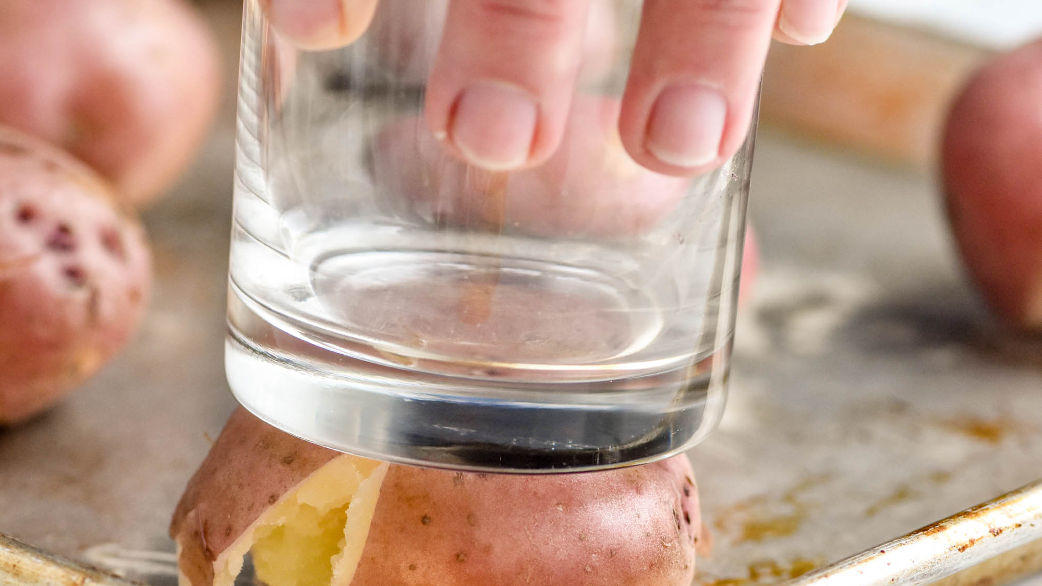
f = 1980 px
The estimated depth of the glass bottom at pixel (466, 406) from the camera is 9.9 in.
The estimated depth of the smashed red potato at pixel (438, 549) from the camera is 10.4 in.
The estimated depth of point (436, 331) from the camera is 10.0 in.
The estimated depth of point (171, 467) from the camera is 12.9 in.
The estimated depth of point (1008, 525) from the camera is 11.2 in.
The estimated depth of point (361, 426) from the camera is 10.1 in.
